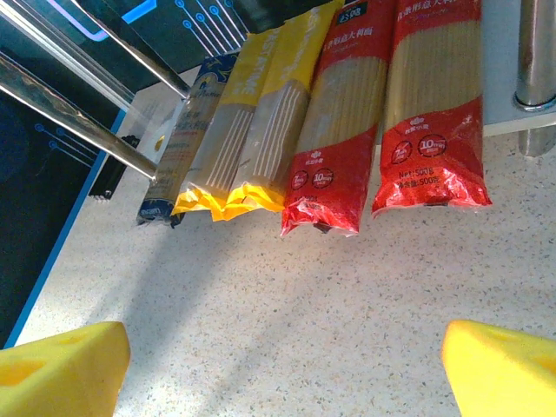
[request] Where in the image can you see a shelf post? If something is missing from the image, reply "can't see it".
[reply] [536, 69]
